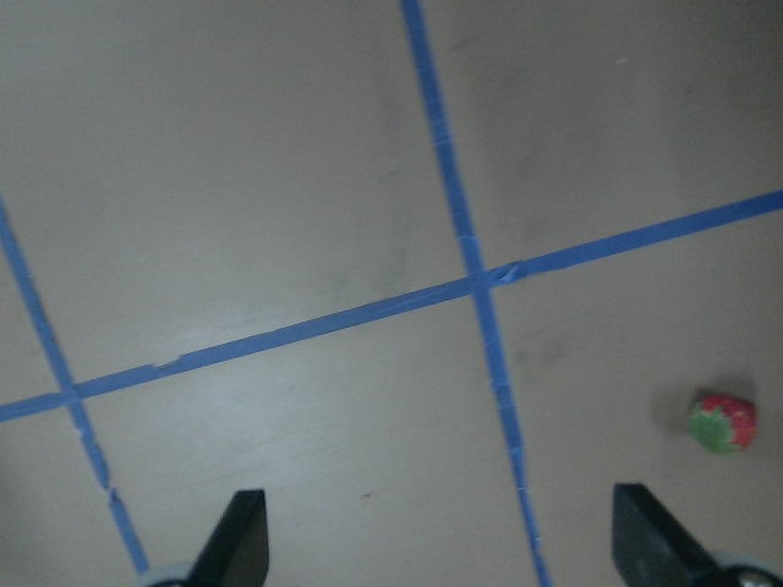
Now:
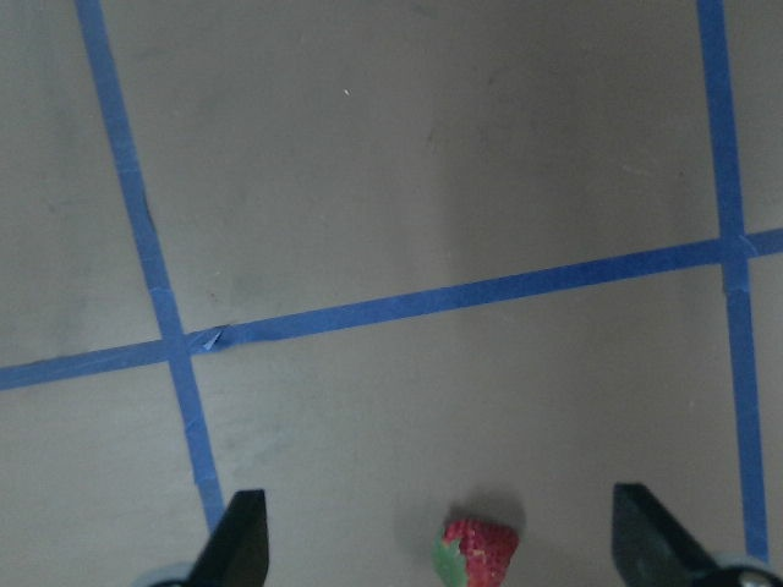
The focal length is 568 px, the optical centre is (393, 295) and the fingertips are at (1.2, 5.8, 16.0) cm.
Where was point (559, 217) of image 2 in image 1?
out of view
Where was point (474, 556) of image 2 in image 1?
[737, 416]
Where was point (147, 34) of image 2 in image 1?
[459, 29]
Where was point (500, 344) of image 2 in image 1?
[742, 254]
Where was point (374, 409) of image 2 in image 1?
[638, 316]
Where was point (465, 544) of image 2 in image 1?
[727, 409]
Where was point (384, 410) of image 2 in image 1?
[646, 316]
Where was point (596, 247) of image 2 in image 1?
out of view
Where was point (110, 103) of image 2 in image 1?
[429, 88]
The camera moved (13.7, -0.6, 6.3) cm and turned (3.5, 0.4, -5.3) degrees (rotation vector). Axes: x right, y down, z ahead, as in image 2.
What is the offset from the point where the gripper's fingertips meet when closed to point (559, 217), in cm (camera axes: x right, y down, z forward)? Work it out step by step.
Match in image 1: out of view, so can't triangulate
Depth by eye ~ 22.8 cm
Right of the camera = (x - centre x) * depth / focal length = (559 - 393) * 22.8 / 568 = 6.7 cm
Down from the camera = (y - centre y) * depth / focal length = (217 - 295) * 22.8 / 568 = -3.1 cm
Offset = (right, down, depth) - fingertips = (6.7, -3.1, 22.8) - (1.2, 5.8, 16.0) = (5.5, -8.9, 6.8) cm
Between the fingers? no
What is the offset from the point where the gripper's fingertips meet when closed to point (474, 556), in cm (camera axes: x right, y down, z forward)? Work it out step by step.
Match in image 1: (737, 416)
Lens distortion: small
With the camera's turn undone = (737, 416) rotated by (-3.5, -0.4, 5.3) degrees = (723, 484)
Parallax in x = 723 - 474 = 249 px
Pixels from centre = 723 - 393 = 330 px
Depth = (focal length * move right - pixels from centre * move ahead) / parallax = (568 * 13.7 - 330 * 6.3) / 249 = (7781.6 - 2079) / 249 = 5702.6 / 249 = 22.9 cm
Right of the camera = (x - centre x) * depth / focal length = (474 - 393) * 22.9 / 568 = 3.3 cm
Down from the camera = (y - centre y) * depth / focal length = (556 - 295) * 22.9 / 568 = 10.5 cm
Offset = (right, down, depth) - fingertips = (3.3, 10.5, 22.9) - (1.2, 5.8, 16.0) = (2.1, 4.7, 6.9) cm
Between the fingers? no
